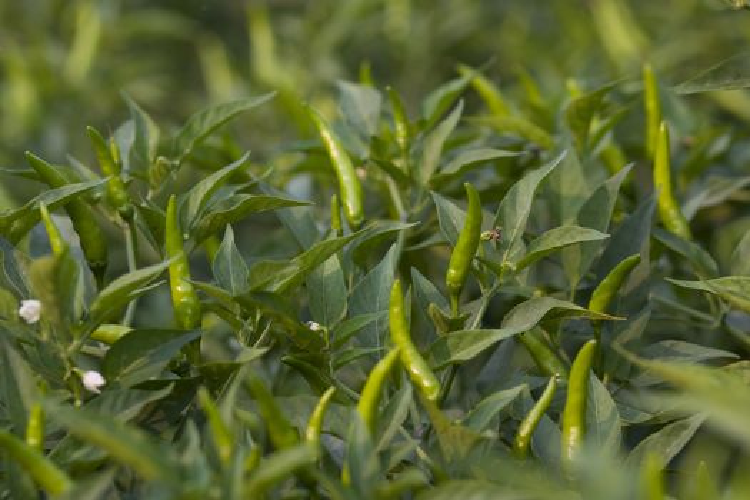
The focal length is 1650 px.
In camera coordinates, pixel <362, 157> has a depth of 0.874m.
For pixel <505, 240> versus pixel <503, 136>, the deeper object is pixel <503, 136>.
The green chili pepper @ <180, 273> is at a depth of 0.714m.
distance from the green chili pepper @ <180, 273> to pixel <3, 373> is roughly 0.099m
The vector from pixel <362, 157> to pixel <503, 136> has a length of 0.101m.
